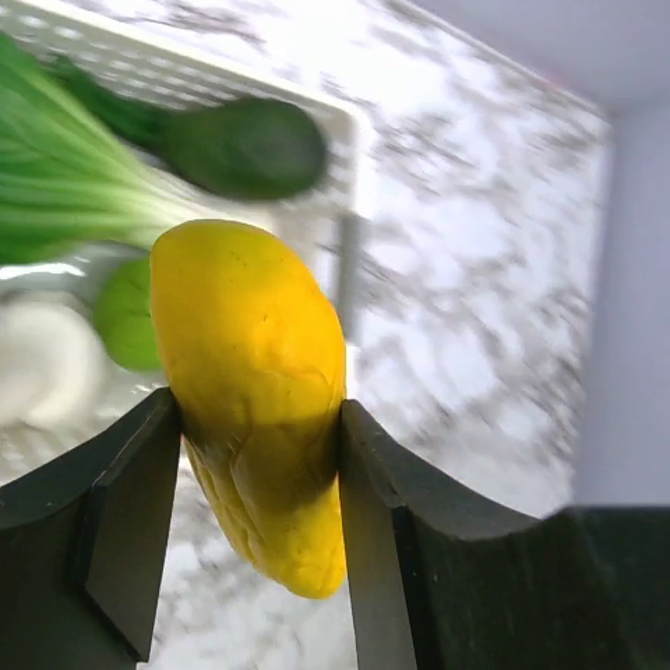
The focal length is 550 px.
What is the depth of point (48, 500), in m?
0.076
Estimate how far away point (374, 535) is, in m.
0.087
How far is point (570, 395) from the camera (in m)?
0.674
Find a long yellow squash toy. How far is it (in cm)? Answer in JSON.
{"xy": [251, 345], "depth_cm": 11.7}
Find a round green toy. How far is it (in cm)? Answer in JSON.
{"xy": [122, 314], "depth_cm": 28.7}
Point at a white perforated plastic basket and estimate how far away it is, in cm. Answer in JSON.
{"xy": [143, 66], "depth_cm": 26.6}
